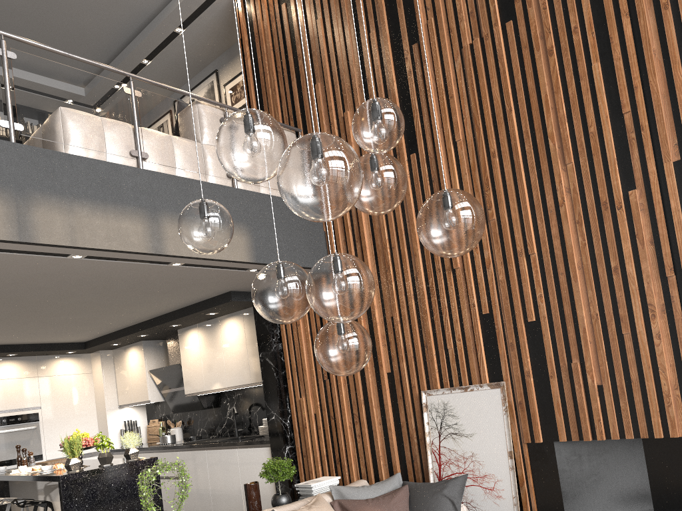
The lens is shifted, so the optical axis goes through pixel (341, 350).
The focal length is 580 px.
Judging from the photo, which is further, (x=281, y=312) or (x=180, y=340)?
(x=180, y=340)

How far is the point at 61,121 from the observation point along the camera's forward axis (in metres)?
3.74

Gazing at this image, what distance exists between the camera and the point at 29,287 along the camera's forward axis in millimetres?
4486

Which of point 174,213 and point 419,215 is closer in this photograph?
point 419,215

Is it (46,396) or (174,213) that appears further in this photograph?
(46,396)

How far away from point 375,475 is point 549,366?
6.06 ft

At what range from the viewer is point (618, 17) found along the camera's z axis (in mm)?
3598

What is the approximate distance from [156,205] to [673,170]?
10.8 feet

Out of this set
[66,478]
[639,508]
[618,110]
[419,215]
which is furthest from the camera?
[66,478]

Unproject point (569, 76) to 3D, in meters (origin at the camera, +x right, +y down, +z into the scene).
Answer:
(1.49, -1.79, 3.80)

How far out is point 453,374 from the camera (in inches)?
176

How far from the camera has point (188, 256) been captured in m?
4.20

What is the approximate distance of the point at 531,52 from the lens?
13.0ft

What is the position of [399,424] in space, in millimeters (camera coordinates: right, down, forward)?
(491, 616, 4855)

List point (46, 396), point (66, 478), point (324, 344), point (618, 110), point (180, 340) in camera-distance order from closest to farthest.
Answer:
point (324, 344) < point (618, 110) < point (66, 478) < point (180, 340) < point (46, 396)

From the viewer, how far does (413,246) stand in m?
4.68

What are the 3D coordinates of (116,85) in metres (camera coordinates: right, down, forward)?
(-1.57, -1.85, 4.06)

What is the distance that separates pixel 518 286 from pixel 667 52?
63.5 inches

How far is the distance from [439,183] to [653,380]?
210cm

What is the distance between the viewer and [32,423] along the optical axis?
25.2 ft

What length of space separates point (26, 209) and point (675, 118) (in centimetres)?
384

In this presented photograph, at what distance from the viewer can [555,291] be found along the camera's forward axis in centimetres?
393

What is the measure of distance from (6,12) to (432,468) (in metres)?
6.37
